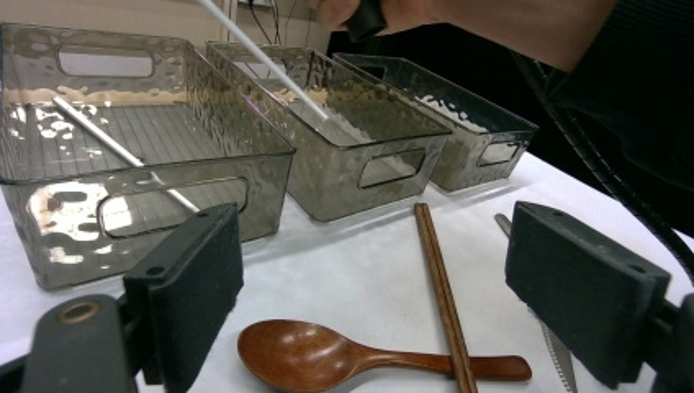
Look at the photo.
The point at (283, 295) sits 23.7 cm from the camera.
The range from the camera to the point at (647, 238) is 43.8 cm.
The distance from the camera to the point at (246, 246) is 26.6 cm.
Of the point at (18, 162) and the point at (552, 202), the camera is closer to the point at (18, 162).
The point at (89, 249) appears at a camera distance of 19.5 cm.
The z-distance from the camera to the point at (354, 79) is 46.5 cm.
